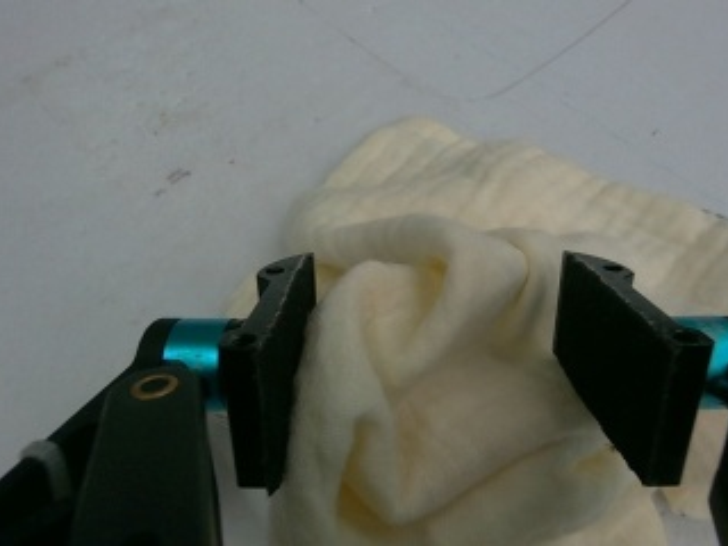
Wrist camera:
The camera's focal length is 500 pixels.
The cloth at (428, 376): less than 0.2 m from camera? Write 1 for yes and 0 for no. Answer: 1
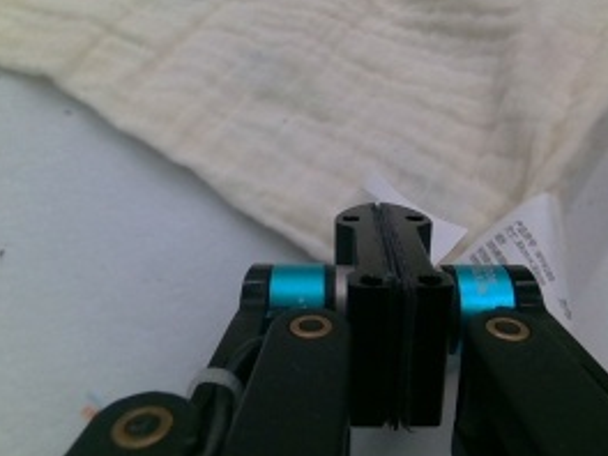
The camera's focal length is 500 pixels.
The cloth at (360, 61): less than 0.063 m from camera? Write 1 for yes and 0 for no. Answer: 0
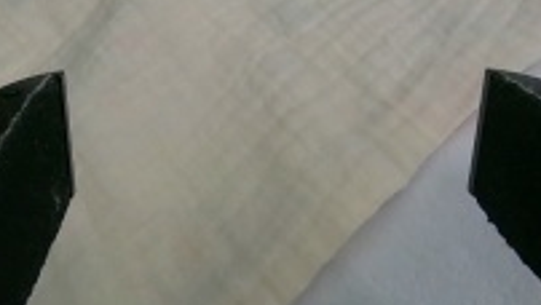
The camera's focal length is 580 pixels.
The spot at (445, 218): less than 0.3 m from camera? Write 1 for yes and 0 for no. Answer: 1
